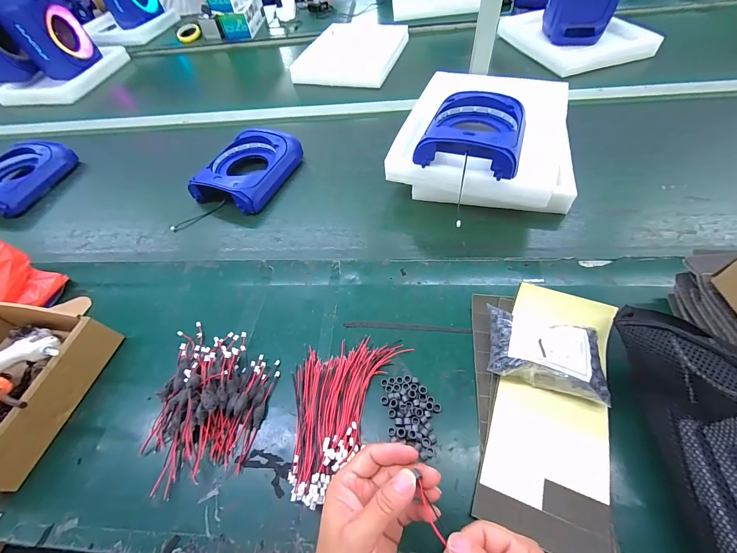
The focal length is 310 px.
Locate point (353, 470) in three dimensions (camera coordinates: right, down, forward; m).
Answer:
(-0.013, 0.164, 0.264)

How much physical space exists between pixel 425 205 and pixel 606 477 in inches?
18.15

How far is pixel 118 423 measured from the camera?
41.6cm

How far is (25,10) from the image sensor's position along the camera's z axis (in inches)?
31.76

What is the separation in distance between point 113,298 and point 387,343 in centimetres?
47.9

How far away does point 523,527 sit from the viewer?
12.12 inches

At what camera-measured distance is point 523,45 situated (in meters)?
0.899

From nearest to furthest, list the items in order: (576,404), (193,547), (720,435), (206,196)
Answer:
1. (720,435)
2. (193,547)
3. (576,404)
4. (206,196)

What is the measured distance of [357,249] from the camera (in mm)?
564

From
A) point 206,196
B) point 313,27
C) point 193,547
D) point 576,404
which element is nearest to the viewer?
point 193,547

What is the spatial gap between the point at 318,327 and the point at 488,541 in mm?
315

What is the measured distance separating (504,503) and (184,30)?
159.0 centimetres

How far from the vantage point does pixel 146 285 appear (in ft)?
1.800

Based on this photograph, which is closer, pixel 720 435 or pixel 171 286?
pixel 720 435

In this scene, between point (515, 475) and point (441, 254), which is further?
point (441, 254)

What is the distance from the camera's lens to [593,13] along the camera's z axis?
2.604ft

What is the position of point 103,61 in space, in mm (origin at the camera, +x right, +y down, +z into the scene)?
(-867, -702, 1021)

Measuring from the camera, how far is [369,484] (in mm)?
266

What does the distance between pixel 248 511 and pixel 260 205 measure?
1.646 ft

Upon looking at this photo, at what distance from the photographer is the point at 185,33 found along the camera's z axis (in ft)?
3.690

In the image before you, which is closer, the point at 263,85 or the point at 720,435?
the point at 720,435

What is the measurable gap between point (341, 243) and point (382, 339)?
211mm

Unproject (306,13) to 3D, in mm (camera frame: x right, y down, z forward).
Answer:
(-234, -991, 1177)
